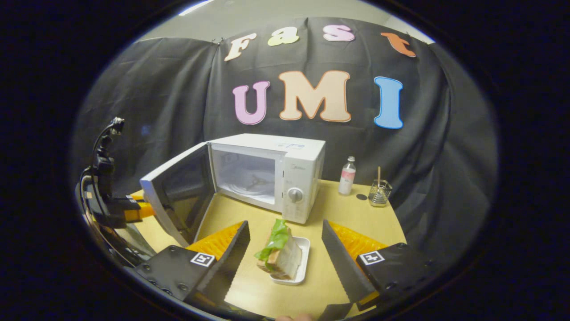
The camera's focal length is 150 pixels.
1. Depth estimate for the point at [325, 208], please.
52.2cm
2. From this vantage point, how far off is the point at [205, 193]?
46.2cm
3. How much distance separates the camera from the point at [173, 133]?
77.5cm
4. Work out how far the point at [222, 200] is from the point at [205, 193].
9.0cm
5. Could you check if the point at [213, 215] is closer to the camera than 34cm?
No
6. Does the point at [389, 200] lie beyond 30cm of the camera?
Yes
